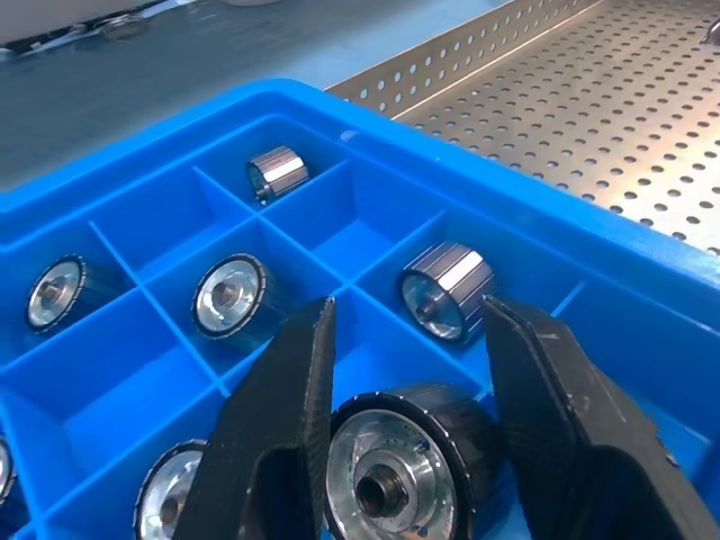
The camera is separated from the spot at pixel (61, 192) by one hundred eighty-three millimetres.
Looking through the camera, the spot at pixel (217, 339) is about one hundred fifty-nine millimetres away.
The nearer to the camera, of the spot at pixel (177, 137) and the spot at pixel (704, 159), is the spot at pixel (177, 137).
The spot at pixel (43, 203) has a depth from the camera of one hundred eighty millimetres.
